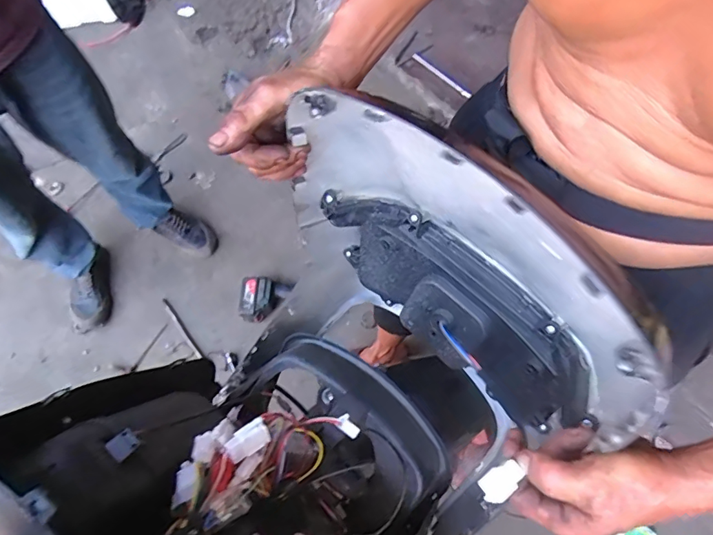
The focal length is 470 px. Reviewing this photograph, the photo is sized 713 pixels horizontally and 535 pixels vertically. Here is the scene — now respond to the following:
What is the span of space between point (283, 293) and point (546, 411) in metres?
0.79

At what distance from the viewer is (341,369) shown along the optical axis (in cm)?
64.3

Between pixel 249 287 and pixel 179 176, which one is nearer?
pixel 249 287

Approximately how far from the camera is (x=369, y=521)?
0.57 meters

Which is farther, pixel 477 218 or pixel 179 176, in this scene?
pixel 179 176

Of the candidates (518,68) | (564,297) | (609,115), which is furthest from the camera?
(564,297)

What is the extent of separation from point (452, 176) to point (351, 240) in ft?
0.89

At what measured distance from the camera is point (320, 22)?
172.1 centimetres

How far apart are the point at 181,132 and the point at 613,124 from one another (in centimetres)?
146.5

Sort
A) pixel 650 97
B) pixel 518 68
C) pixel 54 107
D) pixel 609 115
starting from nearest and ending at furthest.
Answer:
pixel 650 97
pixel 609 115
pixel 518 68
pixel 54 107

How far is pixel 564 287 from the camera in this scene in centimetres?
40.6

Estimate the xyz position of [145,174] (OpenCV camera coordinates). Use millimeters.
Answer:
(-478, -211, 1056)

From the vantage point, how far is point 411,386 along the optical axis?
2.599 feet

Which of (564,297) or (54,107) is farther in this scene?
(54,107)

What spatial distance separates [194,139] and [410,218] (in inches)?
46.29

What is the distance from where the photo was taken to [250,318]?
1189 mm

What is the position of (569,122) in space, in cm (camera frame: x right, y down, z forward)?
(14.8, -10.1, 32.4)

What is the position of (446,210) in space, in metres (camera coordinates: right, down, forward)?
(0.098, -0.061, 0.504)

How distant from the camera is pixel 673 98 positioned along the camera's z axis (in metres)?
0.26

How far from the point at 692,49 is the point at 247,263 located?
1192 mm

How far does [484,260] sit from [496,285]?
0.107 feet

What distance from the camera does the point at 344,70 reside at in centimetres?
38.6

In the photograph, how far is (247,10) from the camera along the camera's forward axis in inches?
70.06
